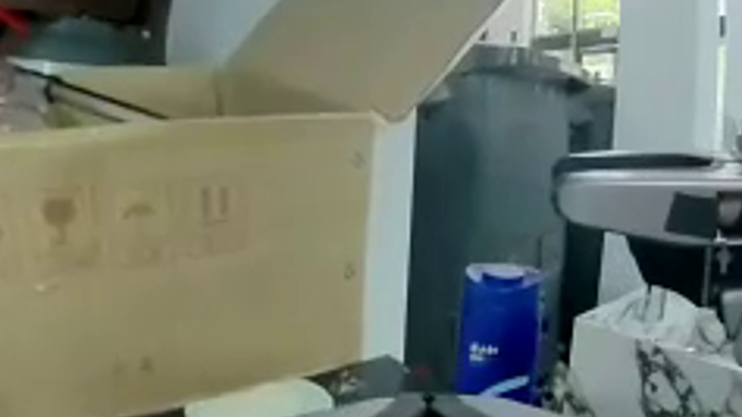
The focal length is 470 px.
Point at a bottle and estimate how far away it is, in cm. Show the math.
Position in the image: (502, 330)
Opposite edges: (458, 327), (539, 331)
Apparent size = √((539 − 458)² + (331 − 327)²) = 81 px
Real size ≈ 5.5 cm
Depth = focal length × real size / apparent size = 470 × 5.5 / 81 = 31.9 cm
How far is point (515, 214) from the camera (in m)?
1.103
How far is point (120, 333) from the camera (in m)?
0.354
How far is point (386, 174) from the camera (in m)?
0.795
